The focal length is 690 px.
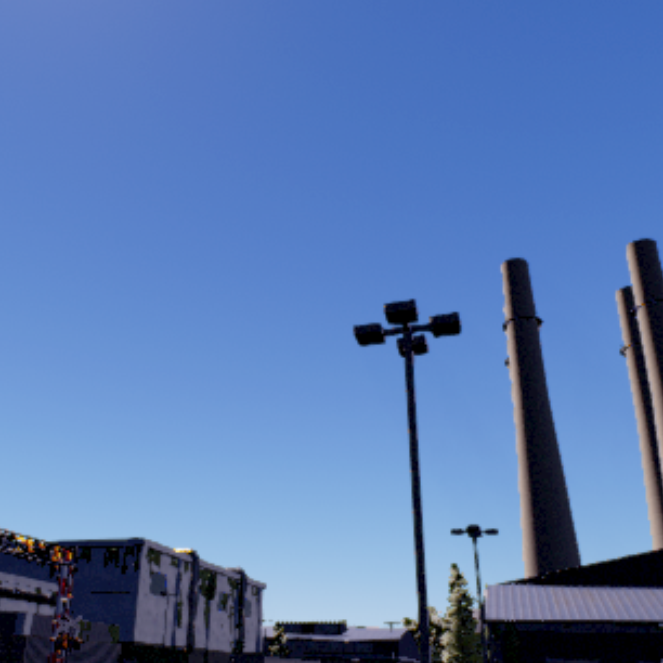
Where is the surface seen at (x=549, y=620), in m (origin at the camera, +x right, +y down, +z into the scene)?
(11.53, 16.01, 38.00)

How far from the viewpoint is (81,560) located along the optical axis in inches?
2950

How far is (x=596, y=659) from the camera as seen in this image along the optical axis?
41955 mm

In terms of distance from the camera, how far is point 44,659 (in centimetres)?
4434

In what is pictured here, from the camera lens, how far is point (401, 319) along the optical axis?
16.2 m

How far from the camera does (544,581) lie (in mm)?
44555

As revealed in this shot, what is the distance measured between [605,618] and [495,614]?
18.5 ft

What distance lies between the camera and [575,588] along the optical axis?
4351 cm

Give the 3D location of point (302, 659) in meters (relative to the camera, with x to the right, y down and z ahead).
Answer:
(-2.96, 30.37, 60.95)

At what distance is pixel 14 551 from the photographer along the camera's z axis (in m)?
34.3

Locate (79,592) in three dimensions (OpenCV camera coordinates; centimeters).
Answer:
(-2876, 2994, 7318)

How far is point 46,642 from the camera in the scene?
44832 mm

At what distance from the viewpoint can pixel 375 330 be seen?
16669 millimetres
